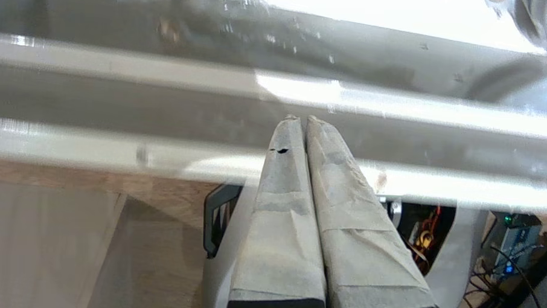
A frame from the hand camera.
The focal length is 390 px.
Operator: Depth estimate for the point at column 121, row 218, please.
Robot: 0.919m
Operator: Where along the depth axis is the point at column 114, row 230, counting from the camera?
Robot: 0.879m
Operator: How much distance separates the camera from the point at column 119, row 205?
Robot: 0.942m
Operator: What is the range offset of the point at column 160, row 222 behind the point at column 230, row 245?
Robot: 0.283m
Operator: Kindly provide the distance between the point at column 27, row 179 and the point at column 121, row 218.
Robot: 0.240m
